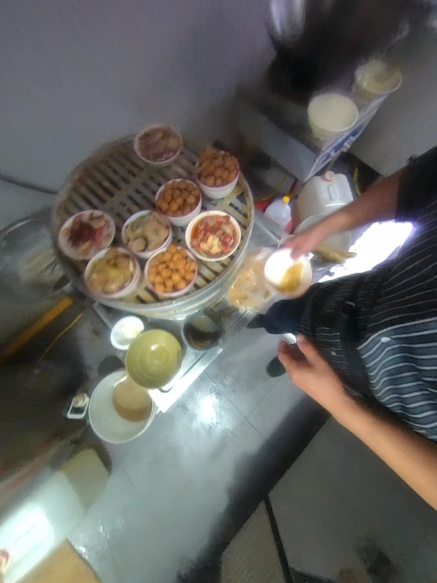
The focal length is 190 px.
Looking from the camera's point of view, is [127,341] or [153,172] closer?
[153,172]

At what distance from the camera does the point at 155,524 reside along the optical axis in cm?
108.5

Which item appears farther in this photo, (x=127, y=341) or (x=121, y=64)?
(x=127, y=341)

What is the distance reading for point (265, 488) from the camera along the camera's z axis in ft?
3.425

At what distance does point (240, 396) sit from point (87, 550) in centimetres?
116.9

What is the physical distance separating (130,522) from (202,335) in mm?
1307

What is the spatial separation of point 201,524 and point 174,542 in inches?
6.93

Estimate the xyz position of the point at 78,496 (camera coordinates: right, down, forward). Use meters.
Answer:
(-0.785, 1.150, 1.044)

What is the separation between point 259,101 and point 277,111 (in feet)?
0.325

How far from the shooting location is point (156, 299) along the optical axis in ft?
1.710

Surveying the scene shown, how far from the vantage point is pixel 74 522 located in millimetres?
1008

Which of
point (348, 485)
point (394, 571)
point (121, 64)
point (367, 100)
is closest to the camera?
point (121, 64)

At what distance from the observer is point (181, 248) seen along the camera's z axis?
0.489 meters

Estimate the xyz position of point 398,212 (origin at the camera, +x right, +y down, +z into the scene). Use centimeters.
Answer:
(38.4, -16.9, 39.8)

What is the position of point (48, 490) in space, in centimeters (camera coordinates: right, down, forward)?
(-87.8, 102.2, 95.8)

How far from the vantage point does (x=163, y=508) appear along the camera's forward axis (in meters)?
1.104

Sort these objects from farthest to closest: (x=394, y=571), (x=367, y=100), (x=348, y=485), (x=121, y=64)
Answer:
(x=367, y=100)
(x=348, y=485)
(x=394, y=571)
(x=121, y=64)

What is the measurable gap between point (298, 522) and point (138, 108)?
5.255 ft

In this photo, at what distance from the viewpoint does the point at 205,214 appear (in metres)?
0.536

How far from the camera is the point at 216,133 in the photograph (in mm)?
1042

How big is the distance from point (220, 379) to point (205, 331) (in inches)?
26.79

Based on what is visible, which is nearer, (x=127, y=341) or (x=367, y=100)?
(x=127, y=341)

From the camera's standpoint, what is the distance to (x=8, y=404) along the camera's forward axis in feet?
3.544
